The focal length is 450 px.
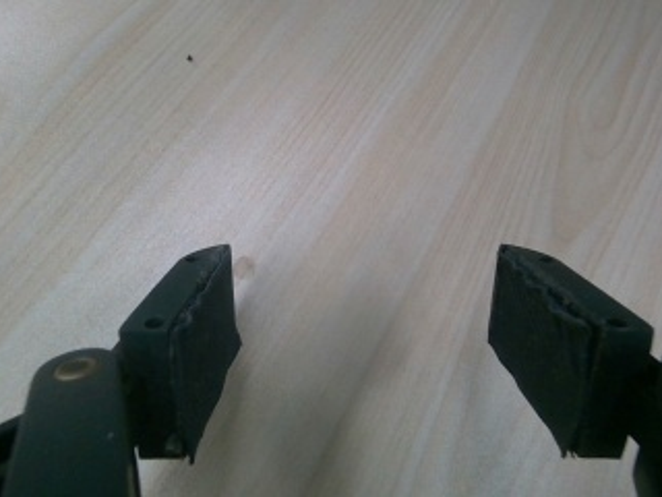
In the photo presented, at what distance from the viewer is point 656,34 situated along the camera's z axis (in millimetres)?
192

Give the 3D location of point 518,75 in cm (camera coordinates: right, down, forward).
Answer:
(7.0, -6.5, 16.9)

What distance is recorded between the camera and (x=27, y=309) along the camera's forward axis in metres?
0.112

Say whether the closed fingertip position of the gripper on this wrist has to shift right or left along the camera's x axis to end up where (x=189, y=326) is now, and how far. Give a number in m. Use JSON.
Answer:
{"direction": "left", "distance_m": 0.029}

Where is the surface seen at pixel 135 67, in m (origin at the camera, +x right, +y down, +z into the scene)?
(-0.062, -0.057, 0.139)

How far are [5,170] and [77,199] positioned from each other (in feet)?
0.070

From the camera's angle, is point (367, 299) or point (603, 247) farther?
point (603, 247)

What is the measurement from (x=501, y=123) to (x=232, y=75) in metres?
0.094

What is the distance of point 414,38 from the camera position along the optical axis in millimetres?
165

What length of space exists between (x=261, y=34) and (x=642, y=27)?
0.161 meters

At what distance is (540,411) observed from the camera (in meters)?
0.080

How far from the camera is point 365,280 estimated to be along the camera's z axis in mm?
132

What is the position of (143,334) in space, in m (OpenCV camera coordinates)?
(-0.026, 0.012, 0.063)

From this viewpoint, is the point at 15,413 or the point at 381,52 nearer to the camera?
the point at 15,413

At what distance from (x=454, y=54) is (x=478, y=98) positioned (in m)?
0.020

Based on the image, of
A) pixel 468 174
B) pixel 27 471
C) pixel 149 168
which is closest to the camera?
pixel 27 471

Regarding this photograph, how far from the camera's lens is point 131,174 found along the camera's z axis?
0.421 ft

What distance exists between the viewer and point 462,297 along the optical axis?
0.446 ft

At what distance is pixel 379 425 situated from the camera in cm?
12.0

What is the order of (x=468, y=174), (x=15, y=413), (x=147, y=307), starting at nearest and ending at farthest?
(x=147, y=307)
(x=15, y=413)
(x=468, y=174)

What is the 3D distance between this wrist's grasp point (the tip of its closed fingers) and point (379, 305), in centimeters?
2.0

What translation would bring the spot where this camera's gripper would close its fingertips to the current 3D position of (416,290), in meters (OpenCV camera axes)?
(0.018, 0.005, 0.020)

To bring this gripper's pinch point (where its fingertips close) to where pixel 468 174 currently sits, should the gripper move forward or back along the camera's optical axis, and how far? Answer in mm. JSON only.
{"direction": "forward", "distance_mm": 37}

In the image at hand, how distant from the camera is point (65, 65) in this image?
135mm

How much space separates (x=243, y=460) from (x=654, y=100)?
198 millimetres

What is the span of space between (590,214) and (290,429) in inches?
4.80
